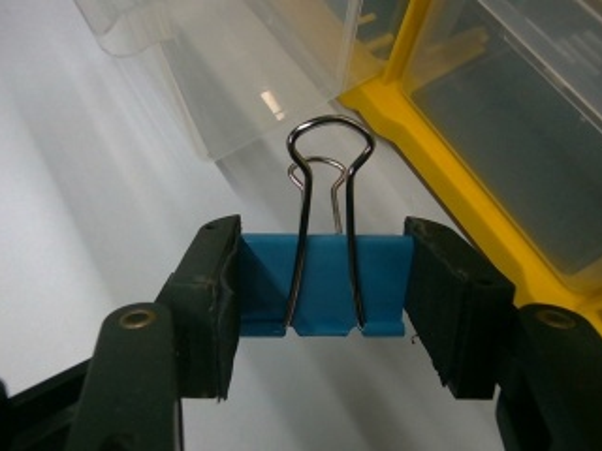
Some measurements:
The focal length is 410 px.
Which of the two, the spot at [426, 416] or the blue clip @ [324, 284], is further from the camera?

the spot at [426, 416]

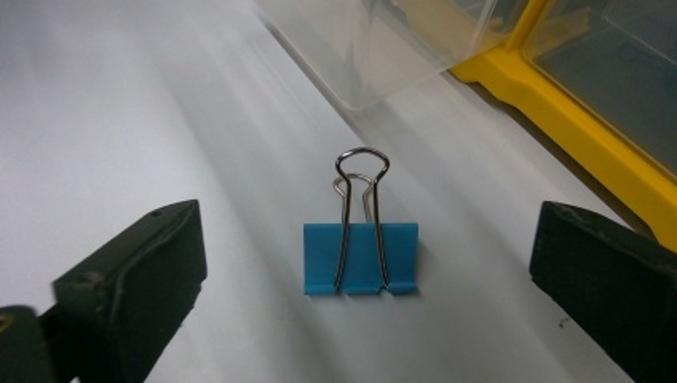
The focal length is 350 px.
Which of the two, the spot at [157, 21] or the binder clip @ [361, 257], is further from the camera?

the spot at [157, 21]

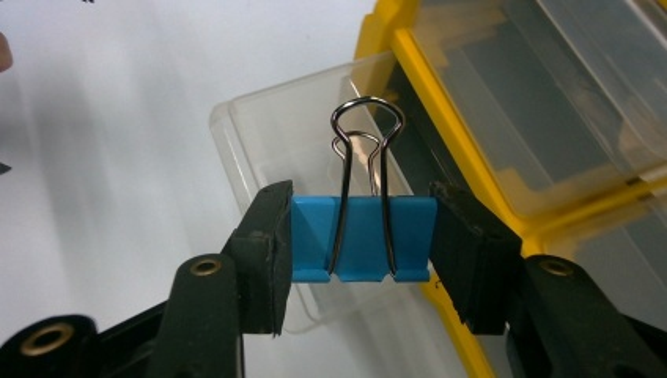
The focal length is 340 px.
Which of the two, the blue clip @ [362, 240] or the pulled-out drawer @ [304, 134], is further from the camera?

the pulled-out drawer

